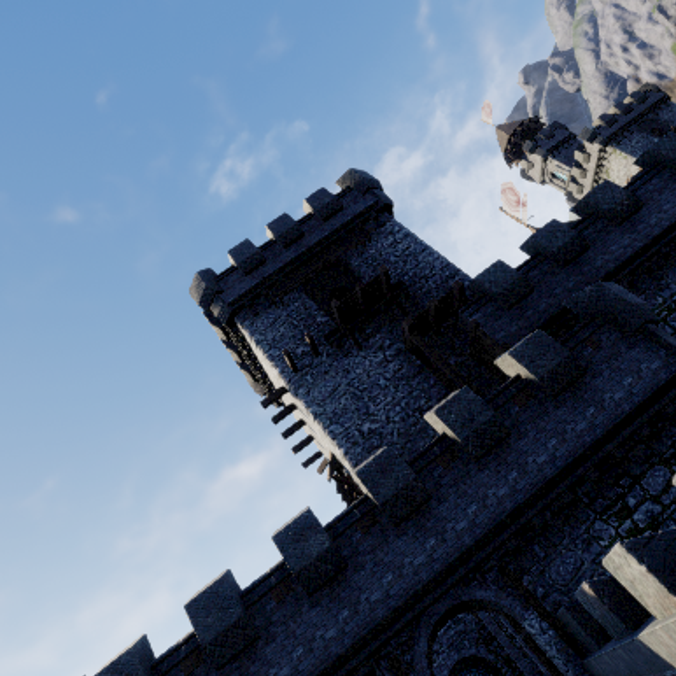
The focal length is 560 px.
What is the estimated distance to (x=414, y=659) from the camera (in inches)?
590

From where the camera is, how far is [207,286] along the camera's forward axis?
27955mm

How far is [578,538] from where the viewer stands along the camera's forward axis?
52.1ft

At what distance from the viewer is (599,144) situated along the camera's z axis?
66.1m

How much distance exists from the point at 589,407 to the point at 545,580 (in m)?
4.99

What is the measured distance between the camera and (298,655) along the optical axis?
15041 mm

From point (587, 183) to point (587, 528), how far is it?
6533 centimetres

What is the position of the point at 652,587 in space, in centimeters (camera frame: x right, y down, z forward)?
(429, 341, 840)

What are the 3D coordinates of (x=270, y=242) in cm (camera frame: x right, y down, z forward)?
(-366, -517, 2945)

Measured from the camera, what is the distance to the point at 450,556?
1570 centimetres

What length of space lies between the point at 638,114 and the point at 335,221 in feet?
179

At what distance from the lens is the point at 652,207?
23914mm

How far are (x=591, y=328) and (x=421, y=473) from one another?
7118 millimetres

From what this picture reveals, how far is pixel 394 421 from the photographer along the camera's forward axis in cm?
2345

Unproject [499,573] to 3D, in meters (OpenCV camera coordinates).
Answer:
(4.22, 6.19, 15.73)

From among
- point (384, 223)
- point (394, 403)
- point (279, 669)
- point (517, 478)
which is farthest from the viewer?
point (384, 223)

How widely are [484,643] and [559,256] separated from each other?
20528 millimetres

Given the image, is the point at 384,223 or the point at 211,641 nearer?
the point at 211,641

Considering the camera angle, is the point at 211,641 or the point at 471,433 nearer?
the point at 211,641

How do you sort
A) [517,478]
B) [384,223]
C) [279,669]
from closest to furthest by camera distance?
[279,669]
[517,478]
[384,223]

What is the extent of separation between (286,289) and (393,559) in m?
14.5

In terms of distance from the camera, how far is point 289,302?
27.7 m
